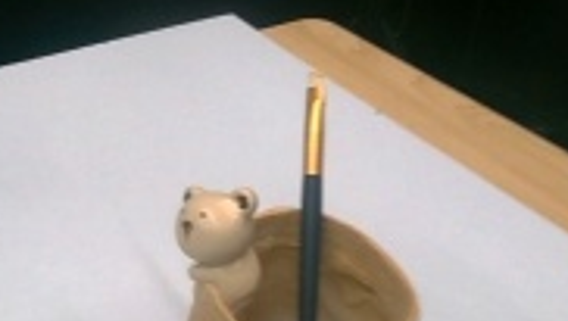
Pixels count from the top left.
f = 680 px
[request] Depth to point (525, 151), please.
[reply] Approximately 19.4 inches
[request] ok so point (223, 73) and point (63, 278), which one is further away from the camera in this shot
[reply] Point (223, 73)
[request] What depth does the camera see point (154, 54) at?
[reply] Approximately 21.5 inches
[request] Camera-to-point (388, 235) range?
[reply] Approximately 15.0 inches
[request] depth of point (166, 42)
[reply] Approximately 22.2 inches
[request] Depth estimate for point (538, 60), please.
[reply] Approximately 62.9 inches
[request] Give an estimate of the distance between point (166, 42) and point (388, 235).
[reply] Approximately 11.0 inches
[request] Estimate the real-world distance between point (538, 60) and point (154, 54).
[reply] Approximately 49.7 inches
